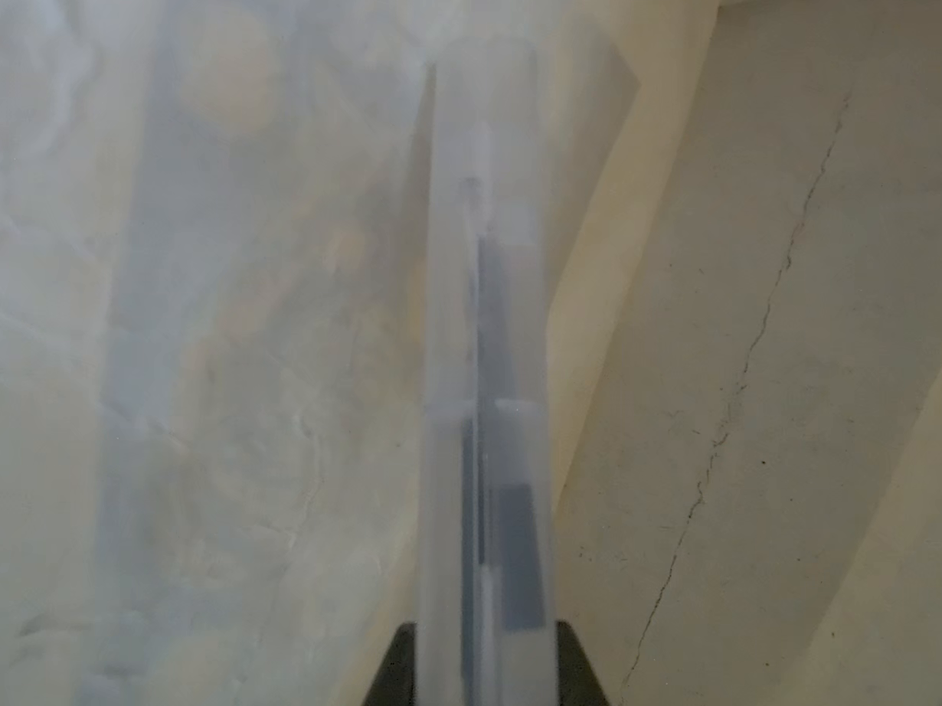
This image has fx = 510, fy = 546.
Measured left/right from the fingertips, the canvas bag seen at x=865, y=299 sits 146 mm right.
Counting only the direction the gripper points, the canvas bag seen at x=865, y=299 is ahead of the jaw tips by 121 mm.
